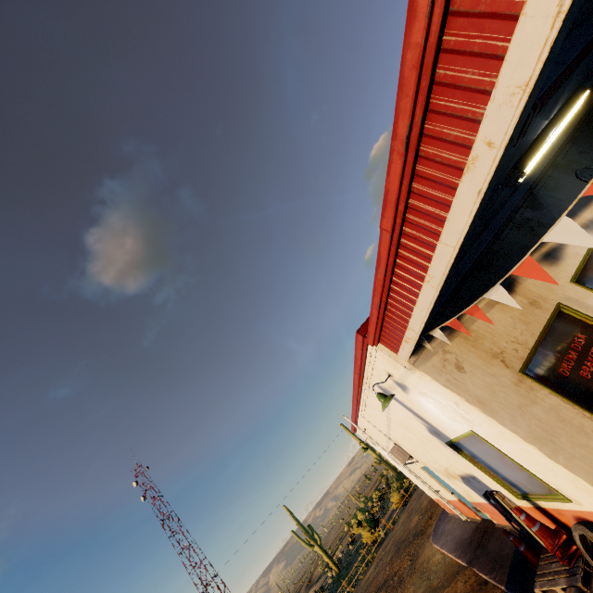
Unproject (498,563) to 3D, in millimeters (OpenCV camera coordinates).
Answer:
(4980, 6575, 7293)

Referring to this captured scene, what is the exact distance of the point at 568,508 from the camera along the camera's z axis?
4.89m

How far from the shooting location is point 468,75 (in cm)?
187

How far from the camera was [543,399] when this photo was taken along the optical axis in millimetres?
4680

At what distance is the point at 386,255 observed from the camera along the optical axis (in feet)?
11.4

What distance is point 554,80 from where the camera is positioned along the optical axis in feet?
8.42

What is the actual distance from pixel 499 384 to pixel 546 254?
125 inches

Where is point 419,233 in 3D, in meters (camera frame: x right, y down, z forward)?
(1.26, -0.65, 3.04)

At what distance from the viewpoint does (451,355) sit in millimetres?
5266

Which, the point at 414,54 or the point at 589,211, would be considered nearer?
the point at 414,54

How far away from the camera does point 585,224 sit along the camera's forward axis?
20.9 feet

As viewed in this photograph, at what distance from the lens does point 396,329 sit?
15.6 feet

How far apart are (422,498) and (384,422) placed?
13.8 meters

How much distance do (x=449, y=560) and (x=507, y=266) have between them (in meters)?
10.4

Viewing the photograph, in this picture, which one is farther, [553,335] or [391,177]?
[553,335]

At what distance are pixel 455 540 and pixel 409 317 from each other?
10983 mm

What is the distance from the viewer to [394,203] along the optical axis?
2850mm

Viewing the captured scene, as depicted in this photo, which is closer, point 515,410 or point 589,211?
point 515,410

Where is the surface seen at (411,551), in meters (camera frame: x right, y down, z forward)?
(5.42, 12.00, 13.94)

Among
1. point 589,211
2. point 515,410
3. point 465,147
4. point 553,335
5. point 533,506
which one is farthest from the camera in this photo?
point 589,211

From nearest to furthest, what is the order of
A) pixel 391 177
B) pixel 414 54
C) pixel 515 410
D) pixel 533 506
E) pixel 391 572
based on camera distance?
pixel 414 54
pixel 391 177
pixel 515 410
pixel 533 506
pixel 391 572

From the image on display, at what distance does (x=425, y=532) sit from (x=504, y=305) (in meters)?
13.8

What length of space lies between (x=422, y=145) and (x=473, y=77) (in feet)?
1.85
